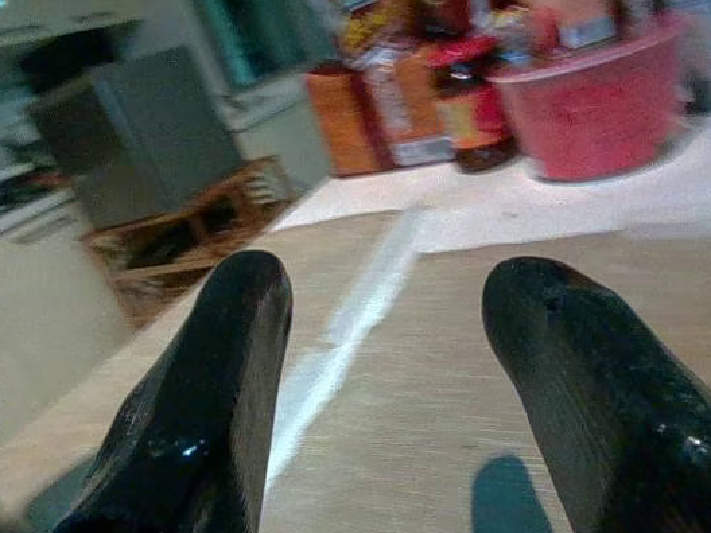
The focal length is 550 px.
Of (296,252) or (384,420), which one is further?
(296,252)

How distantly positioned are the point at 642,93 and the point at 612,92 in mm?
20

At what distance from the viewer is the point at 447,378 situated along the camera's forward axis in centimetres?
23.0

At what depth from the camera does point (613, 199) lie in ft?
1.063

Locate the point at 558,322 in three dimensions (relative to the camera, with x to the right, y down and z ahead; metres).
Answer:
(0.028, 0.008, 0.077)

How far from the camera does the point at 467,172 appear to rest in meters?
0.467

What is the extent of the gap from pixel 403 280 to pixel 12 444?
253 millimetres

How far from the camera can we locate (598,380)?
0.068 metres

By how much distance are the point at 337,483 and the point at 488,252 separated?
170 millimetres

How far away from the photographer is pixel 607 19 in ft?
1.154

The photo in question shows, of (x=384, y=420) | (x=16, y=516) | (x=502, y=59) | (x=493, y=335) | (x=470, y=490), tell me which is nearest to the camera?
(x=493, y=335)

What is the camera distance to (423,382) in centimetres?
23.4

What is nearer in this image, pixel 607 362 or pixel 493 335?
pixel 607 362

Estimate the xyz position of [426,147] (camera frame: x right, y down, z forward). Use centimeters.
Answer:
(6.8, -11.6, 52.7)

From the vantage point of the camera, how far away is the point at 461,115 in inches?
17.63

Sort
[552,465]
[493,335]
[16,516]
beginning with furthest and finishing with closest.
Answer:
[16,516] > [493,335] > [552,465]

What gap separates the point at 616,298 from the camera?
7.9cm

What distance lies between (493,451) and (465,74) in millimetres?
335

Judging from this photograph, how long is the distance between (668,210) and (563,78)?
104 mm

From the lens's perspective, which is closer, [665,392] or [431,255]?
[665,392]

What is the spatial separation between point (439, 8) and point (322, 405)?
14.28 inches

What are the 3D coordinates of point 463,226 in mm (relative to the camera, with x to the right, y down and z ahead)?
(73, -27, 369)

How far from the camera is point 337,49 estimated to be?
20.96 inches
